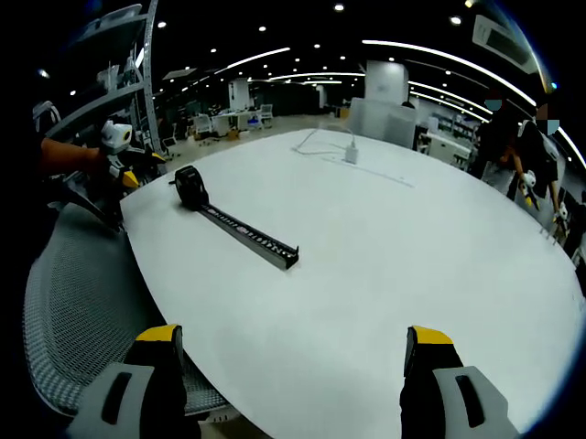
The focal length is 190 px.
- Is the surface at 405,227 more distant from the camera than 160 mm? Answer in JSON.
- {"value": true}
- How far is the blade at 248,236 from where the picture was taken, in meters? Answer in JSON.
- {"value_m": 0.274}
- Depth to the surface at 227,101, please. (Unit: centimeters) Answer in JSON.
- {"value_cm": 396.8}
